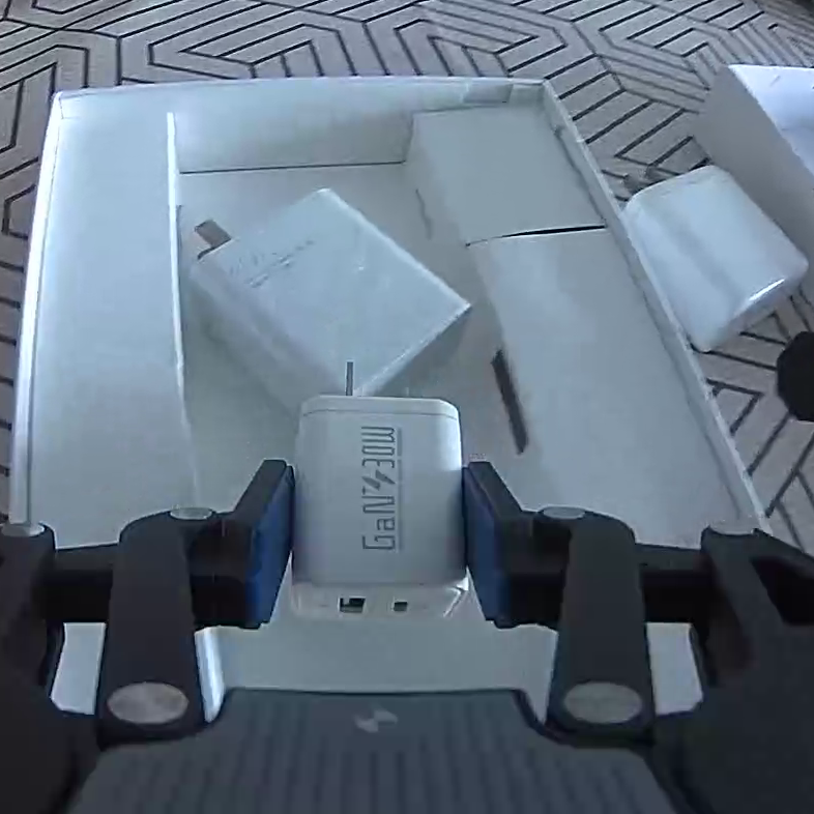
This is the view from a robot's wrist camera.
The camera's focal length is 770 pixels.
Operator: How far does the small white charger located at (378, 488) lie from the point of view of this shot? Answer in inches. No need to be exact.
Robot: Along the camera's viewing axis, the small white charger located at (378, 488) is 5 inches out.
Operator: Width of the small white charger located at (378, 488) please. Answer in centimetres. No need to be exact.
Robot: Side to side, the width of the small white charger located at (378, 488) is about 3 centimetres.
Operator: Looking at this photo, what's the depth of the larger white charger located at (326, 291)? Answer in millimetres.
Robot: Measured from the camera, the larger white charger located at (326, 291) is 209 millimetres away.
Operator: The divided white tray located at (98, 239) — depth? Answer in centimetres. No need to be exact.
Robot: Seen from the camera, the divided white tray located at (98, 239) lies at a depth of 21 centimetres.
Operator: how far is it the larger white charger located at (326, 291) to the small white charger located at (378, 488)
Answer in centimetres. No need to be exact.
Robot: The vector from the larger white charger located at (326, 291) to the small white charger located at (378, 488) has a length of 9 centimetres.
